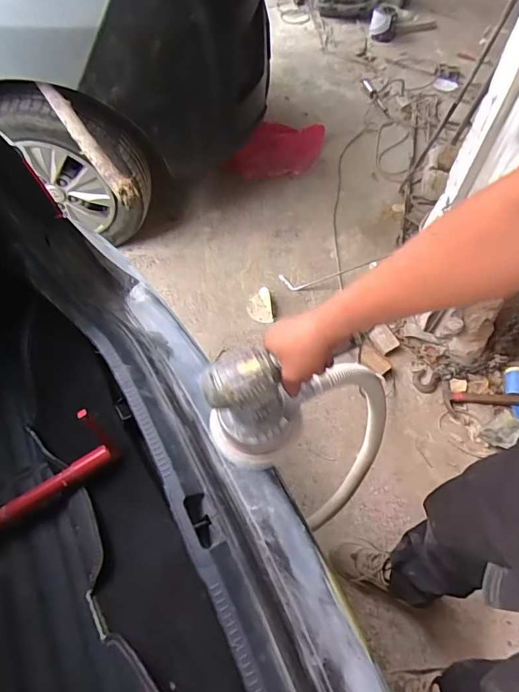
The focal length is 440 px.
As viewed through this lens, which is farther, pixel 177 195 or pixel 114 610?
pixel 177 195

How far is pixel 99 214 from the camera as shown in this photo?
1655 mm

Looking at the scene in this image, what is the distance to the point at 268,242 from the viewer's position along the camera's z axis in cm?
183.9

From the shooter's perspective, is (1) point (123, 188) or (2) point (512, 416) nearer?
(1) point (123, 188)

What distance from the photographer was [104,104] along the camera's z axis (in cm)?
136.1

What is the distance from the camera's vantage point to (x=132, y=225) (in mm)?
1730

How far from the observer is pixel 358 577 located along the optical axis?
115.2 cm

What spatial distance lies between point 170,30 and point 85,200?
24.94 inches

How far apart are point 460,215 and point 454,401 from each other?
3.858 ft

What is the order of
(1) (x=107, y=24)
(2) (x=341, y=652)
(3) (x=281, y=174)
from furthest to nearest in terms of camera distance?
(3) (x=281, y=174), (1) (x=107, y=24), (2) (x=341, y=652)

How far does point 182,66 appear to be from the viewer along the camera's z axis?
138.0 centimetres

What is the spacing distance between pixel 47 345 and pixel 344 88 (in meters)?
2.281

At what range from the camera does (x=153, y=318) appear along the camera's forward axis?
81.9 cm

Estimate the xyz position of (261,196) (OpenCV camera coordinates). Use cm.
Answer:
(0.7, -66.9, 198.5)

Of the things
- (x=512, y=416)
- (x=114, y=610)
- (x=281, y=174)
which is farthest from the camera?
(x=281, y=174)

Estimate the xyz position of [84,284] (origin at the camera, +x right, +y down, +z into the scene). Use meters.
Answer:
(-0.304, -0.107, 0.768)

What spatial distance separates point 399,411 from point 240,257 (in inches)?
34.17

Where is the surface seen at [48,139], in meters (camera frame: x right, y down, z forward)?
(-0.668, -0.654, 1.401)

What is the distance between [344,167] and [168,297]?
1073 mm

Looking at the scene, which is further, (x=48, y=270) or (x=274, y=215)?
(x=274, y=215)

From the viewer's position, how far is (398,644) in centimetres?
109.7

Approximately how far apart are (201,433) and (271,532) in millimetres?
178

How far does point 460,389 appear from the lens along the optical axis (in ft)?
4.805
